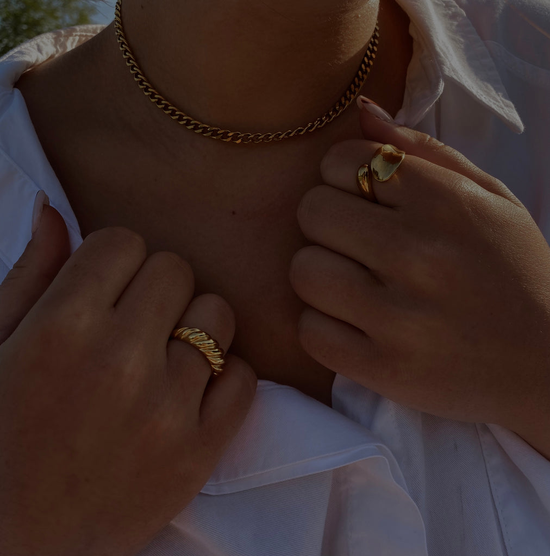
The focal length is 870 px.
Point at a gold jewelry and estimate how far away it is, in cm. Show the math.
Position in the image: (202, 346)
Edges: (176, 328), (224, 364)
Size in the image = sqrt((224 - 176)**2 + (364 - 328)**2) = 60 px
True size ~ 2.0 cm
Depth = focal length * true size / size in the image = 870 * 2.0 / 60 = 29.0 cm
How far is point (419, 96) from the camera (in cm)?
35.1
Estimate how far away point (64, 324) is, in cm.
26.8
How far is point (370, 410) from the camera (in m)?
0.314
